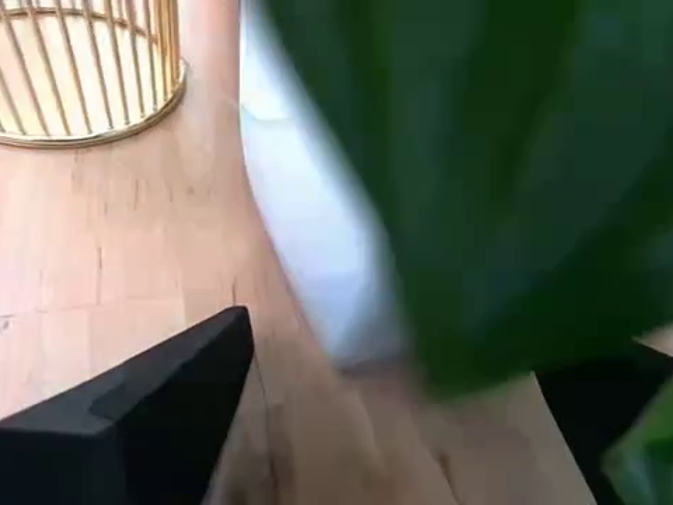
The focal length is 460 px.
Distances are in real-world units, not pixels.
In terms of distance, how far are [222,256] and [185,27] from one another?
4.66 inches

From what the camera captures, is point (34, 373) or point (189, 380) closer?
point (189, 380)

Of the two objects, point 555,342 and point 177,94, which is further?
point 177,94

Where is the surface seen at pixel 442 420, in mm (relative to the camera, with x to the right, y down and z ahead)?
(26, 42, 112)

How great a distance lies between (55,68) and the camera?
16.1cm

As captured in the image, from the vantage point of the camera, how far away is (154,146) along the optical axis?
0.498 ft

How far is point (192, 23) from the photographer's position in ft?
0.642

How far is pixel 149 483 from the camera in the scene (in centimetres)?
6.4

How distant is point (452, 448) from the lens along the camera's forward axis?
10.8 centimetres

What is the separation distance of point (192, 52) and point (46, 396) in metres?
0.139

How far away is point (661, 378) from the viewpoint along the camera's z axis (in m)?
0.069

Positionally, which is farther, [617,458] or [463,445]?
[463,445]

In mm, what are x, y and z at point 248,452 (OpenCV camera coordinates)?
(-19, 45, 102)

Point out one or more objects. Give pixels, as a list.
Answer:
- white pot (324,239)

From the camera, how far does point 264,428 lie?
10.5 cm

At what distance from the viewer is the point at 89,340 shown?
11.1cm

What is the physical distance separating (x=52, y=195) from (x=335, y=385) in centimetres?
9.8
